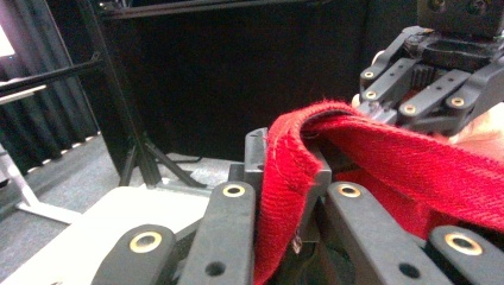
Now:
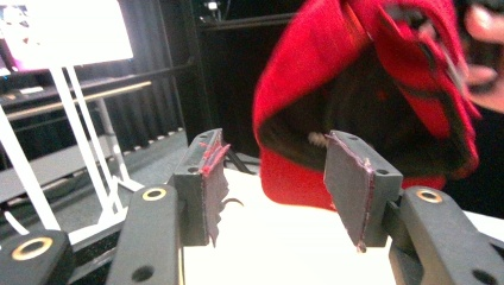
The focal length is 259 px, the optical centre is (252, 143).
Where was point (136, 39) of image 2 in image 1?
[19, 30]
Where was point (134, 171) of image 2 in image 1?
[46, 191]
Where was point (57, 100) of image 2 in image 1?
out of view
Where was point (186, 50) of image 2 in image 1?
[88, 44]
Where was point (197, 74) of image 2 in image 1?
[107, 71]
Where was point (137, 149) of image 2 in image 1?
[46, 163]
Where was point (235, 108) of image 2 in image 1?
[160, 106]
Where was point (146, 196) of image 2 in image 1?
on the gripper
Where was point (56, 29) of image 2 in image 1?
out of view
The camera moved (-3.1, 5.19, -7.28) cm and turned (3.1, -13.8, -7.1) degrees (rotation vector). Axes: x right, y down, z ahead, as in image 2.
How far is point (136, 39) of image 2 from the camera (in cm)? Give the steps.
In image 1: (19, 30)
Lens distortion: small
With the camera's turn undone = (19, 30) rotated by (-3.1, 13.8, 7.1) degrees = (128, 42)
Disparity in x = 128 − 136 = -8 px, too small to triangulate
Depth ≈ 221.9 cm
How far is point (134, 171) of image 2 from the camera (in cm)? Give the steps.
In image 1: (46, 191)
Lens distortion: small
With the camera's turn undone = (46, 191) rotated by (-3.1, 13.8, 7.1) degrees = (127, 179)
Disparity in y = 179 − 171 = 8 px, too small to triangulate
Depth ≈ 206.6 cm
